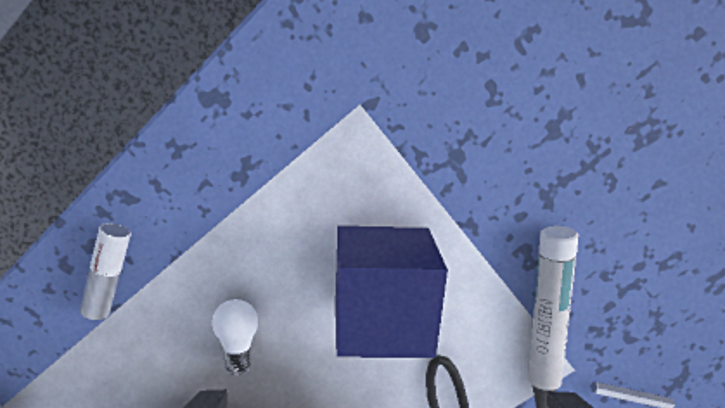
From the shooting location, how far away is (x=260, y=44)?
0.23 meters

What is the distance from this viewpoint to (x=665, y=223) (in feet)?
0.91

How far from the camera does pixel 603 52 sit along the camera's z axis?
246mm

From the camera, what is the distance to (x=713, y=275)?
0.29 meters

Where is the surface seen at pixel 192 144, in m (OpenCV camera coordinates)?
(-0.080, -0.028, 0.248)

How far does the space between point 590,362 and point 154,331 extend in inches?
9.89

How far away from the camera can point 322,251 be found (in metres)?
0.27

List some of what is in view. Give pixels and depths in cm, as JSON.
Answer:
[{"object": "bulb", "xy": [236, 334], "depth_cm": 25.8}, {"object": "cube", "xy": [388, 293], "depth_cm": 22.9}, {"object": "battery", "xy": [104, 270], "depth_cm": 25.2}, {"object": "marker", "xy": [551, 312], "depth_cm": 27.3}]

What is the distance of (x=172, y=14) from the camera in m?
0.94

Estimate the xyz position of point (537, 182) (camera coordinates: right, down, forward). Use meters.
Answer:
(0.087, -0.010, 0.266)

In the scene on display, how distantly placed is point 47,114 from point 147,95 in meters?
0.19

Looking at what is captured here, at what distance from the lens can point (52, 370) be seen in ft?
0.94

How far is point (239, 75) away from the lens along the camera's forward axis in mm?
239
